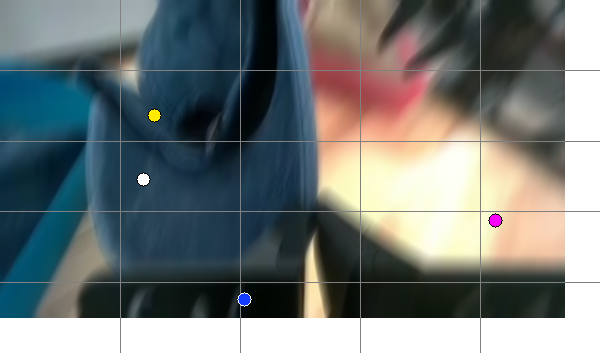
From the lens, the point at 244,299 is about 35mm away.
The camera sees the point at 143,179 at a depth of 169mm.
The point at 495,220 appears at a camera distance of 393mm.
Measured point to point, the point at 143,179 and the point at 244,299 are 156mm apart.
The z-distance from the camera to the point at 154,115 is 170mm.
